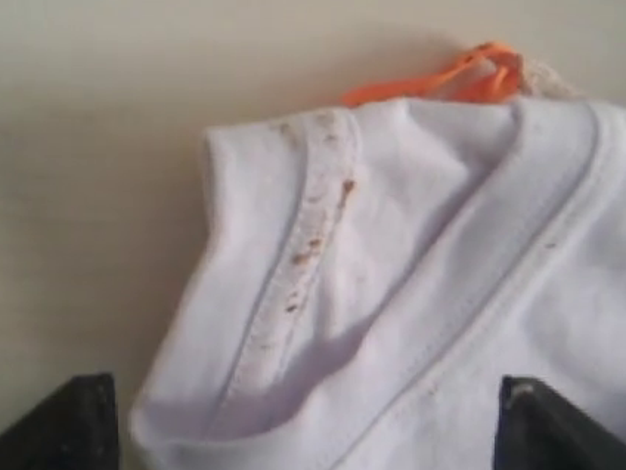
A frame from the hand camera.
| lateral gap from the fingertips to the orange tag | right: 4.0 cm |
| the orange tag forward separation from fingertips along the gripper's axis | 5.8 cm |
